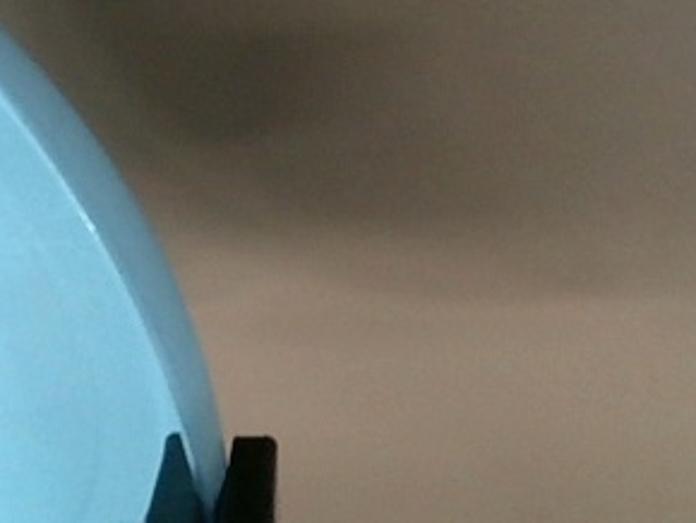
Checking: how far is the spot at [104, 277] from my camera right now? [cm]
About 16.8 cm
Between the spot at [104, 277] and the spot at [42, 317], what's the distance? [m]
About 0.023 m
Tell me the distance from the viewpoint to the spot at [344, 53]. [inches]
About 10.3 in
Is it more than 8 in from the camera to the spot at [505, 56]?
Yes
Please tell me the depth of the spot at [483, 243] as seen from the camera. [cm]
About 30.3 cm
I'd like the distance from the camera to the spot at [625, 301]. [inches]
About 12.1 in
